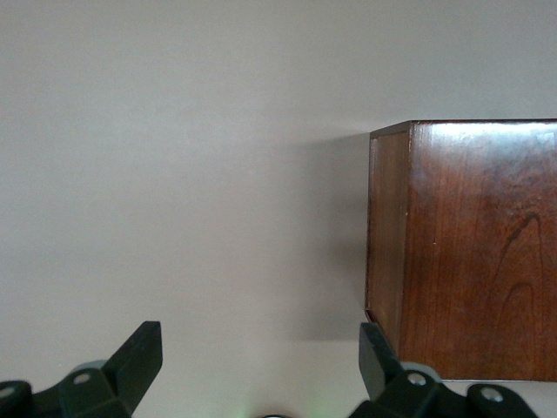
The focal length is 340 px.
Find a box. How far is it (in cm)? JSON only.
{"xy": [471, 253], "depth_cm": 42.4}
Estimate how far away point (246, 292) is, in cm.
66.5
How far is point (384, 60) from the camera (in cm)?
58.7
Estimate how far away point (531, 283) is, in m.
0.428
